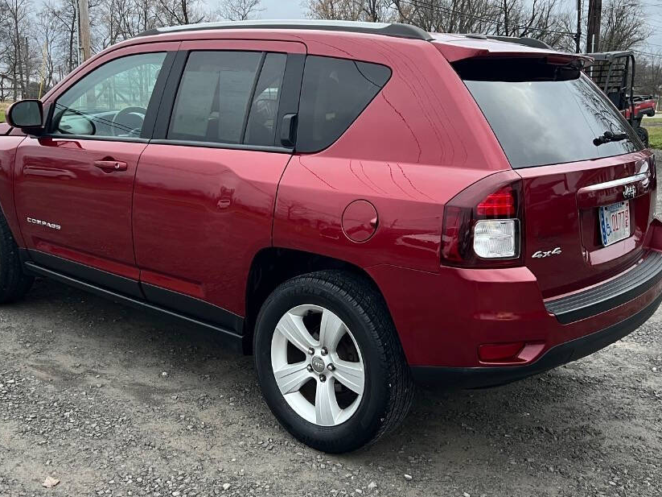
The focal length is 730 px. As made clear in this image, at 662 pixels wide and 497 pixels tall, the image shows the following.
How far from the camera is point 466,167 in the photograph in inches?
107

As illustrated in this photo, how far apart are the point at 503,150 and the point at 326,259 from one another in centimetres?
86

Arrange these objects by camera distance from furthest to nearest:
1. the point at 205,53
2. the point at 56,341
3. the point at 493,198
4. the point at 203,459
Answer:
1. the point at 56,341
2. the point at 205,53
3. the point at 203,459
4. the point at 493,198

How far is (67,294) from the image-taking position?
5.28m

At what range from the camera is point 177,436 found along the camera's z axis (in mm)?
3303

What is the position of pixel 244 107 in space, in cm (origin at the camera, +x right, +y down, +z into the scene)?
(-41, -67, 345)

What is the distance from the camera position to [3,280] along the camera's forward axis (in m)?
4.74

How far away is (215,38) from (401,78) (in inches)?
46.5

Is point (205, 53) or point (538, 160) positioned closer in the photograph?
point (538, 160)

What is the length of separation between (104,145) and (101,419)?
1.48 m

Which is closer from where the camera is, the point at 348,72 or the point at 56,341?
the point at 348,72

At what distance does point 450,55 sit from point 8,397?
2665 millimetres

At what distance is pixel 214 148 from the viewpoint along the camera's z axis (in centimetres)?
347

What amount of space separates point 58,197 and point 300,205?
1883mm

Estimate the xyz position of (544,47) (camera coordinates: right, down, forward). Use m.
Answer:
(0.98, -0.92, 3.36)

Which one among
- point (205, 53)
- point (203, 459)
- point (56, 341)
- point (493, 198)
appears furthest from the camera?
point (56, 341)

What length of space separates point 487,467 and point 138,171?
2.19 meters

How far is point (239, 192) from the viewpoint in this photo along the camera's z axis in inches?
129

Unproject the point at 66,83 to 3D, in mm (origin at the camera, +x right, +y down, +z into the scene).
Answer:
(-1597, -996, 4350)

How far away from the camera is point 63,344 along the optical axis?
14.3ft

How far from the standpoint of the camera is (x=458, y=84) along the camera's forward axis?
9.44ft

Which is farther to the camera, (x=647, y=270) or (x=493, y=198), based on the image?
(x=647, y=270)

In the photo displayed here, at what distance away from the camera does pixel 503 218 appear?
2.66 metres
